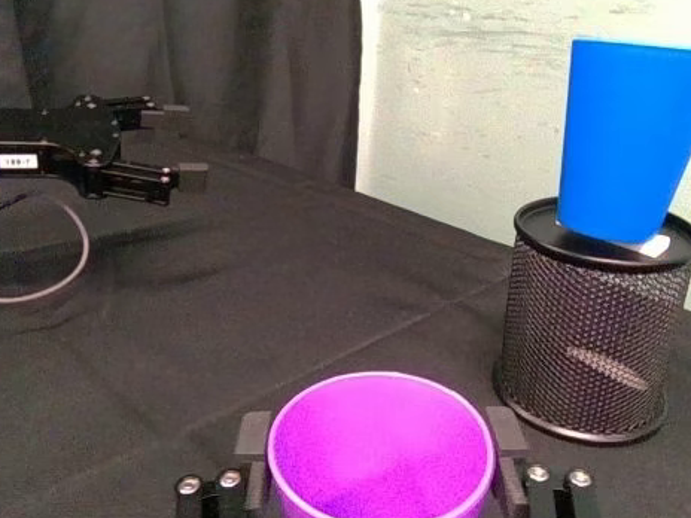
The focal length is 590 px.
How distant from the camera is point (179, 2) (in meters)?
0.806

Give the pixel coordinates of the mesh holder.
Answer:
[596,320]

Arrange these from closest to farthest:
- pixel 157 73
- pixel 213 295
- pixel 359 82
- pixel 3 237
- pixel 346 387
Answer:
pixel 346 387, pixel 213 295, pixel 3 237, pixel 157 73, pixel 359 82

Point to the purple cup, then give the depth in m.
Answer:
(380, 468), 0.172 m

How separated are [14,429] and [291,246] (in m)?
0.270

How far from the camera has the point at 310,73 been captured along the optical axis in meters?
0.939

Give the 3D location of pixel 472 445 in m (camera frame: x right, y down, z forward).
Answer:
(0.033, 0.048, 0.153)

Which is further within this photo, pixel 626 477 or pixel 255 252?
pixel 255 252

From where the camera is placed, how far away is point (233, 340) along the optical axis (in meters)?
0.366

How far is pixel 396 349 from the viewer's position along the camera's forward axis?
363mm

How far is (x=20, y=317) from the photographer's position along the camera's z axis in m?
0.379

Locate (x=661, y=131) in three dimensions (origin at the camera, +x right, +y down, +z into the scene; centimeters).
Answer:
(12.2, -4.9, 22.5)

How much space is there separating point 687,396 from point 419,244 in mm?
247

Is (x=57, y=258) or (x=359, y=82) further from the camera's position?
(x=359, y=82)

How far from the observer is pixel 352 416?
168mm

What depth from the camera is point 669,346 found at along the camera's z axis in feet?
0.897

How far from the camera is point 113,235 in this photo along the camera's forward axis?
1.691 feet

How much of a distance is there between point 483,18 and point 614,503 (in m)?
0.715

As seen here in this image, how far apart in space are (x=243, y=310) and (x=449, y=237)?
0.718 feet
